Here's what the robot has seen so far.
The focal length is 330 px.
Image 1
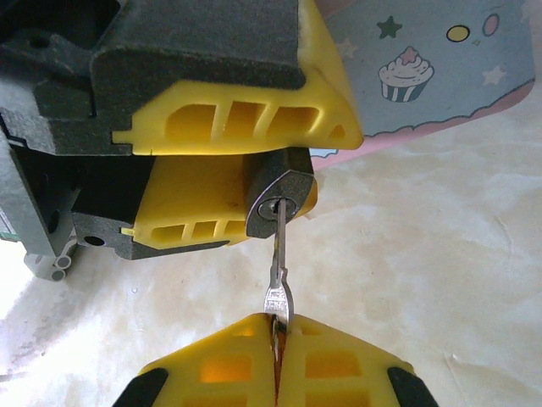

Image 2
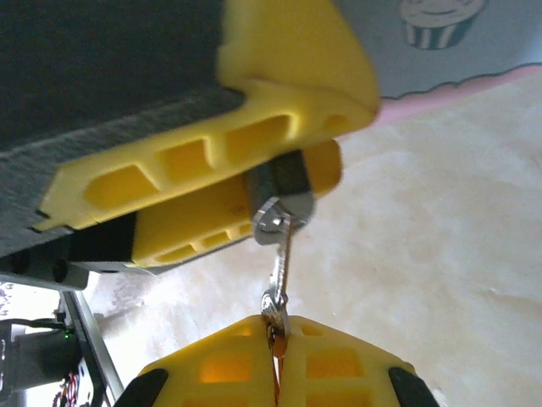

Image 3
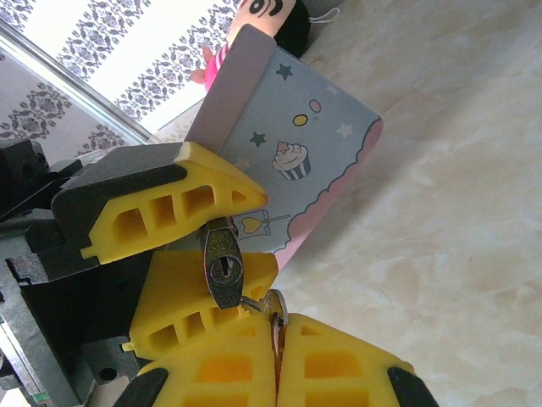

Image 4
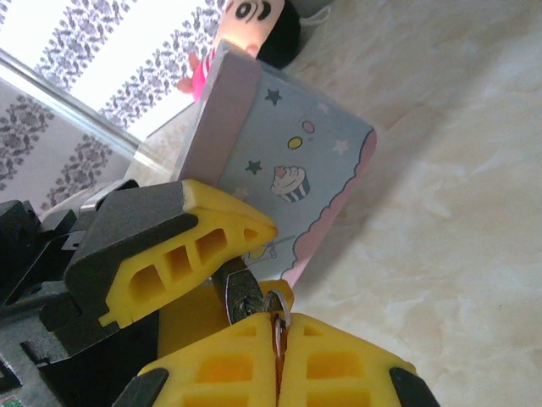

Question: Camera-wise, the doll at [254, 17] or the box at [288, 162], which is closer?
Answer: box

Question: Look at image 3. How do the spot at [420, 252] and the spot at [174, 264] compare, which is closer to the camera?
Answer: spot at [174, 264]

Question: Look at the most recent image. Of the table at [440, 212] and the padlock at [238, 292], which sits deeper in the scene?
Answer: table

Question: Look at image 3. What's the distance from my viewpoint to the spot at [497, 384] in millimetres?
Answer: 133

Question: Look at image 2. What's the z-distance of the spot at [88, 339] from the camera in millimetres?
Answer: 413

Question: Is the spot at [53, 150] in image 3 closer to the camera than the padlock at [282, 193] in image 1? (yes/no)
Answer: no

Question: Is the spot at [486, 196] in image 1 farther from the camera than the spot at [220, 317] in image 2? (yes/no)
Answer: no

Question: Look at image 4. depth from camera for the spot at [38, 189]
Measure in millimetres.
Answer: 659

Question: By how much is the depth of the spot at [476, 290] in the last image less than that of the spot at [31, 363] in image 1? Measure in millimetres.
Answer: 101

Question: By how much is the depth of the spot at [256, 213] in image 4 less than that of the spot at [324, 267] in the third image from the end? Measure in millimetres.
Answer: 44

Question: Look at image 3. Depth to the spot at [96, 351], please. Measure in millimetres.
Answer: 124

